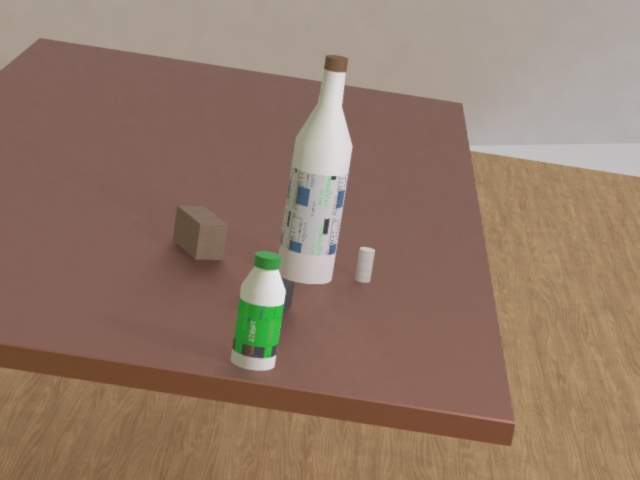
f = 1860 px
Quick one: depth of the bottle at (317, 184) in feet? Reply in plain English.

Seen from the camera, the bottle at (317, 184) lies at a depth of 8.0 ft.

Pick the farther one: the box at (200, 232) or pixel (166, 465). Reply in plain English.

Measured from the camera, the farther of the box at (200, 232) and pixel (166, 465) is pixel (166, 465).

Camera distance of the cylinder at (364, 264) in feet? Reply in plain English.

The cylinder at (364, 264) sits 8.3 ft from the camera.

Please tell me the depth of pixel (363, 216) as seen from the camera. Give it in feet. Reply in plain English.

The camera's distance to pixel (363, 216) comes out to 9.4 ft.

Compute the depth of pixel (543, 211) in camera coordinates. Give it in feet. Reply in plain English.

The distance from the camera to pixel (543, 211) is 20.2 ft.

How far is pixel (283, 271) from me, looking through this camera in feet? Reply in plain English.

Pixel (283, 271) appears at a camera distance of 8.2 ft.

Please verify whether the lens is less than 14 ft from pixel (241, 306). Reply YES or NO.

YES

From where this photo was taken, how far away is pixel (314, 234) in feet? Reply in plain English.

Looking through the camera, pixel (314, 234) is about 8.1 ft away.

